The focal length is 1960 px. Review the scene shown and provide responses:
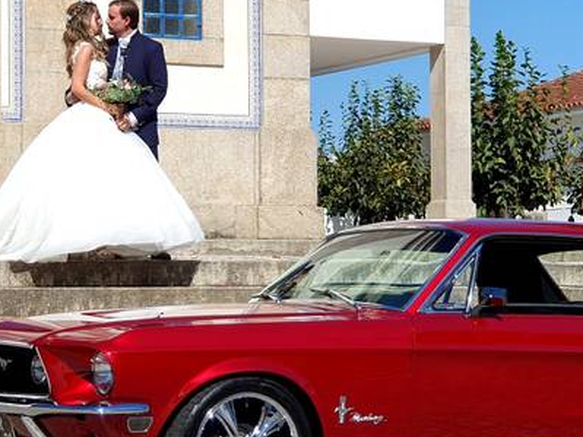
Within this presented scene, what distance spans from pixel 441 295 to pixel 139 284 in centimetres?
515

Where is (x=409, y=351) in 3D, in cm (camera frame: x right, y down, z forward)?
(58, 65, 966)

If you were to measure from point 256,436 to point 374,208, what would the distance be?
3975cm

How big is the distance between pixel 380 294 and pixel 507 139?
26.2 metres

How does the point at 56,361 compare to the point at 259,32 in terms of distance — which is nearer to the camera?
the point at 56,361

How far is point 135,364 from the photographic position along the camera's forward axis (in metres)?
8.95

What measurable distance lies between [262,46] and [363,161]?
29.5m

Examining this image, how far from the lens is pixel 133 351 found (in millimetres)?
8962

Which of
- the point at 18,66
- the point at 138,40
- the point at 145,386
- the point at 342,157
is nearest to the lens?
the point at 145,386

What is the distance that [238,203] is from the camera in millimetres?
20027

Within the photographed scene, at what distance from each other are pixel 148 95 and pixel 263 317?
578cm

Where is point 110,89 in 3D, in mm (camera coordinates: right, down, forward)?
(-1373, -974, 14846)

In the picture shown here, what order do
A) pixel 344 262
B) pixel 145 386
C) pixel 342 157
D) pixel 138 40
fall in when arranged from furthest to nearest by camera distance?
1. pixel 342 157
2. pixel 138 40
3. pixel 344 262
4. pixel 145 386

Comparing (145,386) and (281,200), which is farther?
(281,200)

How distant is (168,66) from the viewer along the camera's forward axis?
65.6 ft

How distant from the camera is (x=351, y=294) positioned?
10.2m

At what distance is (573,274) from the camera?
10808mm

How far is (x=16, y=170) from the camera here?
1490 centimetres

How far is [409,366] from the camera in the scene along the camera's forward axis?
9.66 meters

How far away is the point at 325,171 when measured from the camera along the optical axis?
168 ft

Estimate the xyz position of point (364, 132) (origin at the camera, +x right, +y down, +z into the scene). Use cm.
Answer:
(187, -220, 5025)

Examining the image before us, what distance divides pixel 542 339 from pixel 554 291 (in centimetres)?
45

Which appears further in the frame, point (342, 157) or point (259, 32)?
point (342, 157)
